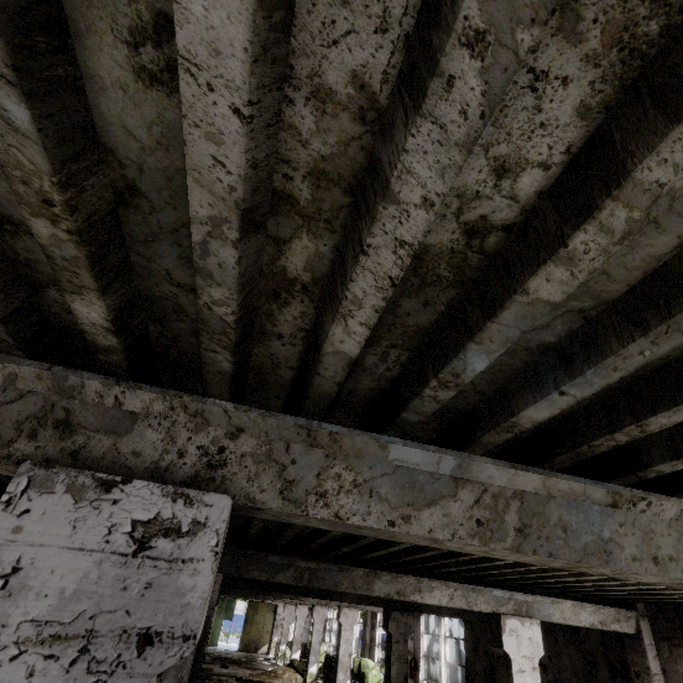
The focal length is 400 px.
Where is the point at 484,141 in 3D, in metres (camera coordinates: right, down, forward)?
(0.39, -0.54, 1.09)

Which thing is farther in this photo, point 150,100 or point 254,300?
point 254,300

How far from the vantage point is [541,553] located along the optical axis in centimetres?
202

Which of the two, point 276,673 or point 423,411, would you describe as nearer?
point 423,411

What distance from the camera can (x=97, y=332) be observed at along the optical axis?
180cm

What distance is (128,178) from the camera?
51.9 inches

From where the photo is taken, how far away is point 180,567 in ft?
4.91

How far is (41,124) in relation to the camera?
1.04 m

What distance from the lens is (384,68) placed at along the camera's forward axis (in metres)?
0.98

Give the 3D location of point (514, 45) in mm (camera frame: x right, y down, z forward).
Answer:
(329, -563, 774)

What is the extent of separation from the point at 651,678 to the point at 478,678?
6379mm

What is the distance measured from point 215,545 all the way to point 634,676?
34.7ft

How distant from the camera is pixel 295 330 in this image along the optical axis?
189 centimetres

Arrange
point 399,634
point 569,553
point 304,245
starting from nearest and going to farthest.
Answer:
point 304,245
point 569,553
point 399,634

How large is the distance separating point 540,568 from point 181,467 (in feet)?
22.1

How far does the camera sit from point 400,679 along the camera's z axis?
11.1 metres

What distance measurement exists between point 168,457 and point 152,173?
1179 millimetres

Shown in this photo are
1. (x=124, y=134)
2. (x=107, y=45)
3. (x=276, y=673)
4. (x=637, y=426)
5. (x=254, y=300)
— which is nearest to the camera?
(x=107, y=45)

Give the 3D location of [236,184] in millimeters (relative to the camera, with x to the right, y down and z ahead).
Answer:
(-284, -422, 1093)

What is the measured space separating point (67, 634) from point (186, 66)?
1.75 meters

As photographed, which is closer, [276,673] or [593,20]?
[593,20]

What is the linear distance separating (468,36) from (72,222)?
4.00ft

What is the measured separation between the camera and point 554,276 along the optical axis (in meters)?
1.22
